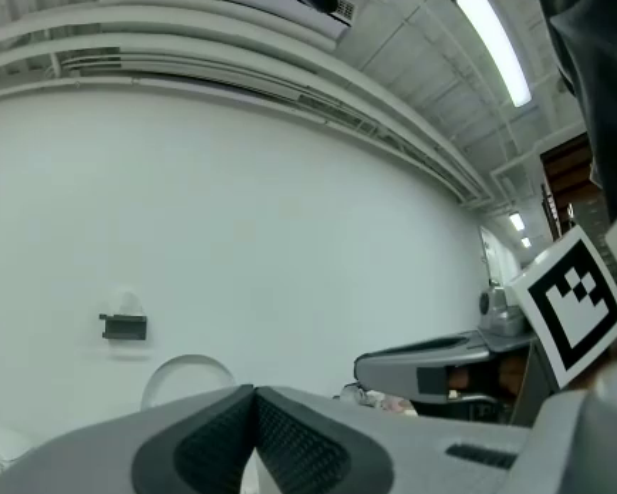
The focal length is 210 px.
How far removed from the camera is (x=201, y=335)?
2.577ft

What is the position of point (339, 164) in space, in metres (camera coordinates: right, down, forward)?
(0.255, -0.657, 1.744)

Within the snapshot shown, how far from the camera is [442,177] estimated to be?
9.079 feet

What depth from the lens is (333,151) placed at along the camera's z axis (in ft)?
5.830

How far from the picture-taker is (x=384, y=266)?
1.600m

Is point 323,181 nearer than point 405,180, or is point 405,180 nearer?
point 323,181

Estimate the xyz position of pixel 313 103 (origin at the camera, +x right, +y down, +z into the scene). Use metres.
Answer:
(0.091, -1.235, 1.759)

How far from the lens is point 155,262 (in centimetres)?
78.4

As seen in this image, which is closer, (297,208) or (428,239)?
(297,208)

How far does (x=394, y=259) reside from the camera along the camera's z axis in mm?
1703

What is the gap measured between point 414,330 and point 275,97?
210.9 centimetres

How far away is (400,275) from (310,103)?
1.579m

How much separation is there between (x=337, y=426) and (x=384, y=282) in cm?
158.6

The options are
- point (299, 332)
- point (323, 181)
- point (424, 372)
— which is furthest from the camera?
point (323, 181)

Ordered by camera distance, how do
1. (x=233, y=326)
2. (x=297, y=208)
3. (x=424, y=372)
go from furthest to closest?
(x=297, y=208) → (x=233, y=326) → (x=424, y=372)

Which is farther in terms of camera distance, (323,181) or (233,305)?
(323,181)

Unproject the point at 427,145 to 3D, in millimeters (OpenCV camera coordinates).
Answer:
(1266, -1067, 2184)

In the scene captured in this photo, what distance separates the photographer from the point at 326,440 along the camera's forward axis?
56 mm

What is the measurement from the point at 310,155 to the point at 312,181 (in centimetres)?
24.6

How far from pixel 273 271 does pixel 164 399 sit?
76.4cm

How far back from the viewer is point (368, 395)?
35.88 inches

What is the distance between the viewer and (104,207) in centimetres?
72.5

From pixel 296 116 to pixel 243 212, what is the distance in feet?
3.383
